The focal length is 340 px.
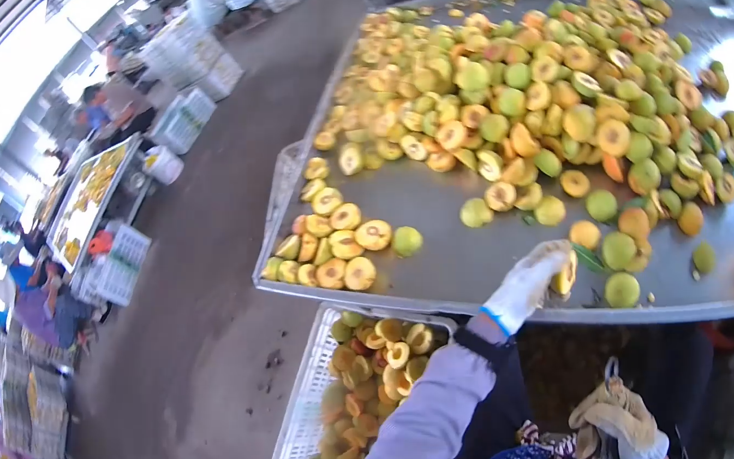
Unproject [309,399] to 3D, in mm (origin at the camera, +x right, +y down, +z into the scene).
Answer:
(-151, 459, 805)

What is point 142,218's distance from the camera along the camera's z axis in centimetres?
232.5

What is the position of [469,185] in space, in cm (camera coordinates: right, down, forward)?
(21.7, -9.1, 68.1)

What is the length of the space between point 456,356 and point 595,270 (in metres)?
0.32

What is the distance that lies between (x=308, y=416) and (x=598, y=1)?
1.48m

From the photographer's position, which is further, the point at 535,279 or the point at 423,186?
the point at 423,186

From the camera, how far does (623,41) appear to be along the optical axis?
1.663 ft

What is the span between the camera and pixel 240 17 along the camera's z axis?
3.81m

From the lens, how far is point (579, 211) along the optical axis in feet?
1.74

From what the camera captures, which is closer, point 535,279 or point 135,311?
point 535,279

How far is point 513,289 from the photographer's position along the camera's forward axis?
372mm

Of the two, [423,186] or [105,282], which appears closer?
[423,186]

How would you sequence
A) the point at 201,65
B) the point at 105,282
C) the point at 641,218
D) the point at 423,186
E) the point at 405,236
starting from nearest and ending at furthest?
1. the point at 641,218
2. the point at 405,236
3. the point at 423,186
4. the point at 105,282
5. the point at 201,65

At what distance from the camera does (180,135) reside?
88.62 inches

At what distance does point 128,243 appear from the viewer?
1816 millimetres

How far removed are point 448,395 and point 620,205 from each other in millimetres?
444

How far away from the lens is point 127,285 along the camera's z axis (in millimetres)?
1844

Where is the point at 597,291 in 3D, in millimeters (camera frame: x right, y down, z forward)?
(383, 111, 454)

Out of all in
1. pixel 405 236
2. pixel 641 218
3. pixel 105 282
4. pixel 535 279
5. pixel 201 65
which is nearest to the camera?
pixel 535 279

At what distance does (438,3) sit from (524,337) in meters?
1.15

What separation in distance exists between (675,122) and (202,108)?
290.7 cm

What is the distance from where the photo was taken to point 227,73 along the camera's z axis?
98.03 inches

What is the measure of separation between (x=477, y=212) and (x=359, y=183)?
12.67 inches
